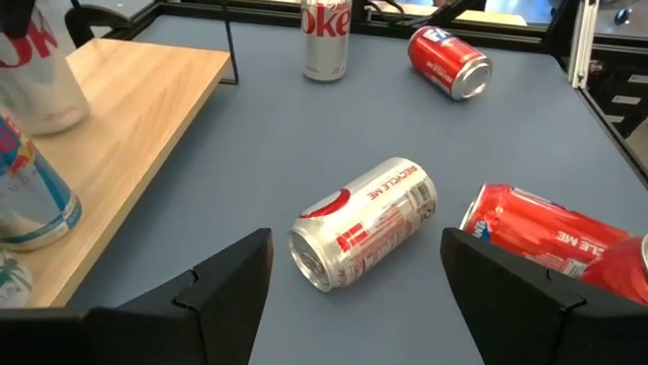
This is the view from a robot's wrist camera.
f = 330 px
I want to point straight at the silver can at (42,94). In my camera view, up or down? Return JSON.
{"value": "up"}

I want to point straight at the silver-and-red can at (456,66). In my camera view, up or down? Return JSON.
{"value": "up"}

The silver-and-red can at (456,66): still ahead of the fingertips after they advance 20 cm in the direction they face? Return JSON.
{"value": true}

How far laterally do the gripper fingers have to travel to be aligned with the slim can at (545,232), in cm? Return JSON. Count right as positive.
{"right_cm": 14.9}

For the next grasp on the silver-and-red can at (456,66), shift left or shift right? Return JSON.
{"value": "right"}

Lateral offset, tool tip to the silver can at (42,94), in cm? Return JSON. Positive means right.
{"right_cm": -25.1}

